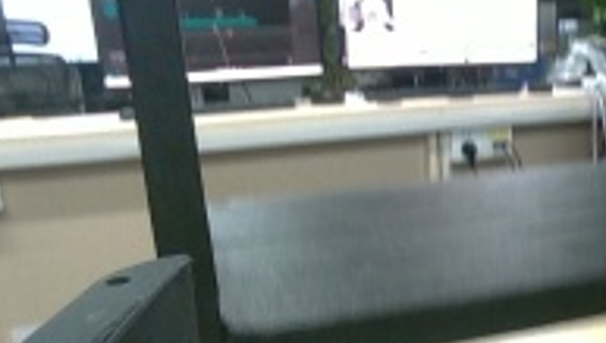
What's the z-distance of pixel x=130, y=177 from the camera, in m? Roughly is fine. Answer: 1.33 m
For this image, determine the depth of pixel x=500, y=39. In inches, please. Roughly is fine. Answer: 85 in
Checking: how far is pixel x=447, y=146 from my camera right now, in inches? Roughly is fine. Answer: 56 in
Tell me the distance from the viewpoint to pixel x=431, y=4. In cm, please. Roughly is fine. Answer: 210 cm
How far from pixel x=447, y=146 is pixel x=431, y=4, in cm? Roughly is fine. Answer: 82 cm
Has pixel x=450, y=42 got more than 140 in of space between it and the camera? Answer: no
